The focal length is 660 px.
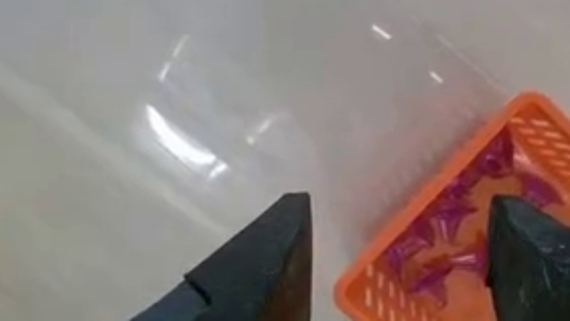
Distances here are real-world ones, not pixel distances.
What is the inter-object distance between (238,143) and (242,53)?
0.041 metres

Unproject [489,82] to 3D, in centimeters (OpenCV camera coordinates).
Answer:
(9.5, -3.6, 29.9)

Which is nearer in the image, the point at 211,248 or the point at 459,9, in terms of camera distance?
the point at 459,9

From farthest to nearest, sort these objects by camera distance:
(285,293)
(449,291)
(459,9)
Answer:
(449,291), (459,9), (285,293)

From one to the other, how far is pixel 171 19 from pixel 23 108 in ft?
0.254

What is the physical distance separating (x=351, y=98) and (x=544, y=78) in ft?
0.298

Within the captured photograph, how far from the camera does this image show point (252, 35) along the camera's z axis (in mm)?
298

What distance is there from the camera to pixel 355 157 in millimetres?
308

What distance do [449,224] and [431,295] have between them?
0.036 meters

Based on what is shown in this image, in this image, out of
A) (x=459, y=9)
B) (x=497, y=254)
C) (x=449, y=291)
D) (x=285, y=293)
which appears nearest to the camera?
(x=285, y=293)

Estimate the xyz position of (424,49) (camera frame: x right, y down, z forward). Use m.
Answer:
(0.064, -0.050, 0.297)

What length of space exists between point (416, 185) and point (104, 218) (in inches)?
5.71

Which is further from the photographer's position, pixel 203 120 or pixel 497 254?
pixel 203 120

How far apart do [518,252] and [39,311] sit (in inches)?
11.15

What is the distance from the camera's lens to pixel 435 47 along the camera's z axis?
29.6 cm

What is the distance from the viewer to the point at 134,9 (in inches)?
11.68

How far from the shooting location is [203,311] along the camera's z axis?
70mm

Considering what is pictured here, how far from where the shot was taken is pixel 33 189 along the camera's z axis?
1.032 ft

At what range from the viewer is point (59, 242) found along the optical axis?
31.9cm

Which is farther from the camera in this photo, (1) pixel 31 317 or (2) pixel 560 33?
(1) pixel 31 317

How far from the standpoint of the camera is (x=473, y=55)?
297 mm

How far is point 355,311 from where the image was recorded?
260mm

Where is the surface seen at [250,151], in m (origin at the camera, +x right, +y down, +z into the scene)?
(-0.015, -0.005, 0.308)
